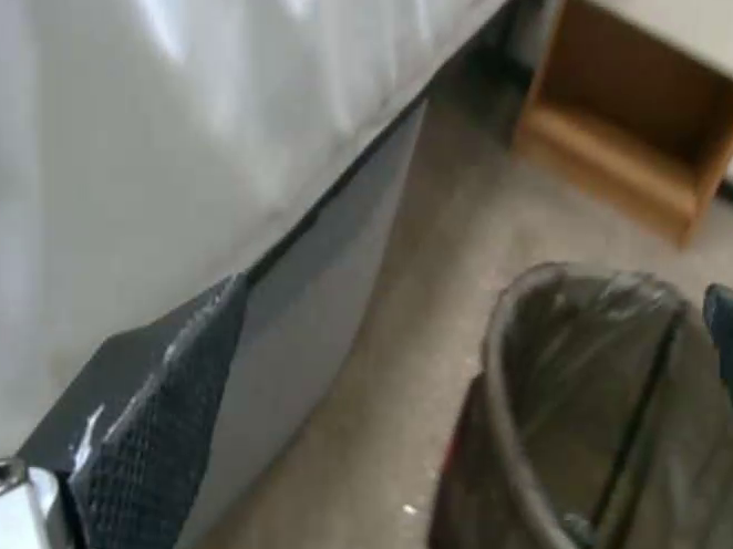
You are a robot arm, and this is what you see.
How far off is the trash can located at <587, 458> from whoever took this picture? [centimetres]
48.2 cm
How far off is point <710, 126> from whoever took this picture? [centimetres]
105.3 cm
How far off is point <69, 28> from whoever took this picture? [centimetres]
11.8 cm
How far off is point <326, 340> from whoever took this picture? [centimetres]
54.5 cm
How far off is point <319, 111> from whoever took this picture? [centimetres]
24.3 cm
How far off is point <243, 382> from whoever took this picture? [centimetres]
41.5 cm
